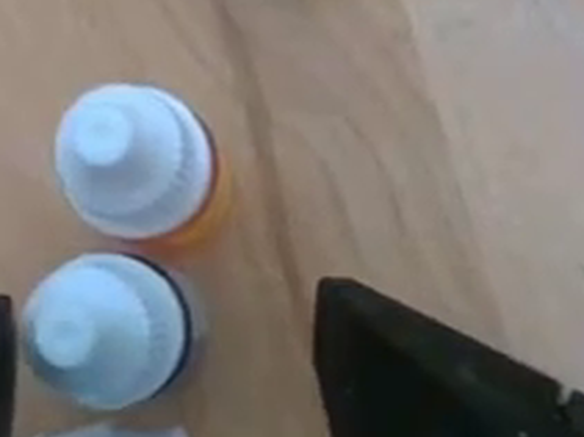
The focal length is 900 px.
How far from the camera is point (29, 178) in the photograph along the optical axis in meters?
0.132

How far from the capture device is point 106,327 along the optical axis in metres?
0.094

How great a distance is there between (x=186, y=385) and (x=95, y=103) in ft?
0.162

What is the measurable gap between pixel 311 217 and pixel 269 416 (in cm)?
2.8

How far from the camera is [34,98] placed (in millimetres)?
133

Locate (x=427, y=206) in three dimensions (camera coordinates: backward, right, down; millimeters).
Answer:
(-132, 18, -2)

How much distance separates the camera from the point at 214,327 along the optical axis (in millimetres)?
130

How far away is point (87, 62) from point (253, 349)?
0.162 feet

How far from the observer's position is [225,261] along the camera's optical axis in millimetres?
131

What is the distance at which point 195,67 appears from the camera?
133 mm

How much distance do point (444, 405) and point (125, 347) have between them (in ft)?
0.111

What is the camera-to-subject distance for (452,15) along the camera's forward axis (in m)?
0.134

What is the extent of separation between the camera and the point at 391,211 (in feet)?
0.433

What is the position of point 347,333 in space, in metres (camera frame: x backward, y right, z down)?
(-0.097, 0.005, 0.012)

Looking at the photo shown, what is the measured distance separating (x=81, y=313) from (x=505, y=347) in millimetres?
62

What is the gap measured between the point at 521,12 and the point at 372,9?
20 mm

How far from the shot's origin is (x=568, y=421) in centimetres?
7.4

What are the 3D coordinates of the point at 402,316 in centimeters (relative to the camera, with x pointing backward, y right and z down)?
(-9.6, 1.0, 1.0)
